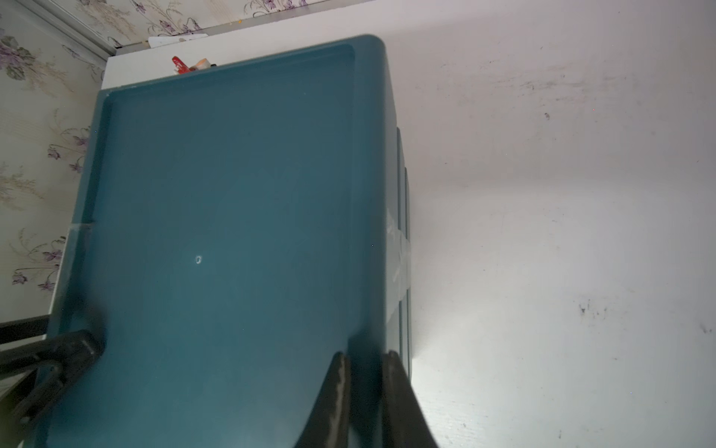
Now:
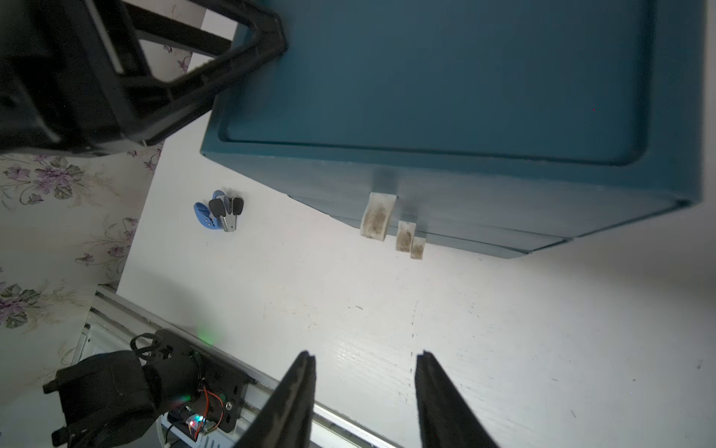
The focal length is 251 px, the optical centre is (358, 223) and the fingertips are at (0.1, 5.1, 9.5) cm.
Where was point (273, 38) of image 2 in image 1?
[80, 356]
